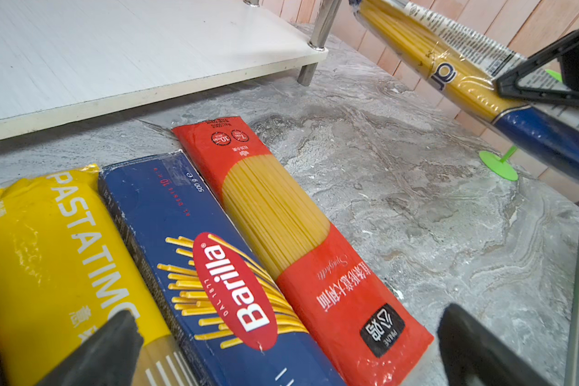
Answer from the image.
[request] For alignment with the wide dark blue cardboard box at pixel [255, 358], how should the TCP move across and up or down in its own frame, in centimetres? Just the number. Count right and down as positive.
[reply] (-2, 9)
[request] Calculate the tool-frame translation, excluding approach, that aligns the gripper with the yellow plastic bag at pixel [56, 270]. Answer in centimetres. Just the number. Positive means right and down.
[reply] (-14, 5)
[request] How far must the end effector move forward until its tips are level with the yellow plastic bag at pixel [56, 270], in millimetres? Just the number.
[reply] 74
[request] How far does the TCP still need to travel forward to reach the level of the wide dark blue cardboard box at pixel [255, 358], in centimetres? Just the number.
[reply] 5
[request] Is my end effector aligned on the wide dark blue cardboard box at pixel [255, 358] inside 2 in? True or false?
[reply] false
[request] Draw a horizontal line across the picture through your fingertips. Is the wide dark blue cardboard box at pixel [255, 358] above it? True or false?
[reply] false
